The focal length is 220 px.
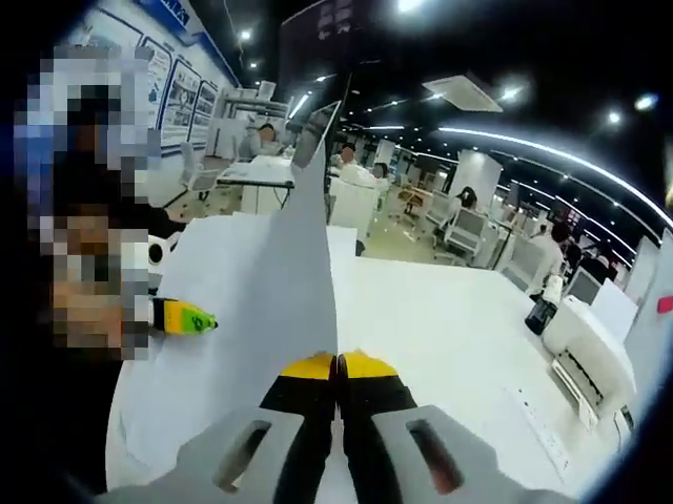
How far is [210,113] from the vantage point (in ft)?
9.26

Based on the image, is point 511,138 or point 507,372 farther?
point 511,138

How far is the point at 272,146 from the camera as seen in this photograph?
3168 mm

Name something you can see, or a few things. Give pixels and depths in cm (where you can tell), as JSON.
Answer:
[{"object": "bench", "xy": [442, 315], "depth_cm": 42.7}, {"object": "papers", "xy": [284, 284]}]

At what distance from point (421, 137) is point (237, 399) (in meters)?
5.43

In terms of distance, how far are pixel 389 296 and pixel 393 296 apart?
1.1 cm

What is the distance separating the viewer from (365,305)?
40.4cm

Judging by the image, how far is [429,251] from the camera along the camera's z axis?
3.14 metres

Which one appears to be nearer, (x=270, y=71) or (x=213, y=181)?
(x=213, y=181)

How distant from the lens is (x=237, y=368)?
0.15 metres

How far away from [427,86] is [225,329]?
355.8 cm

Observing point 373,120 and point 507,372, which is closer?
point 507,372

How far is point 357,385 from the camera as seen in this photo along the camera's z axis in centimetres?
7.6

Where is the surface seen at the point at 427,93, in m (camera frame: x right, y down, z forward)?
(1.493, -2.684, 2.738)

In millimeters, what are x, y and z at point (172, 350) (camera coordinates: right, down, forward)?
(-159, 93, 155)

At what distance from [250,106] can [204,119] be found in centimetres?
123.6

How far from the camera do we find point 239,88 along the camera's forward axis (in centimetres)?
323.5

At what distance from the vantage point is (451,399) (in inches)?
9.33
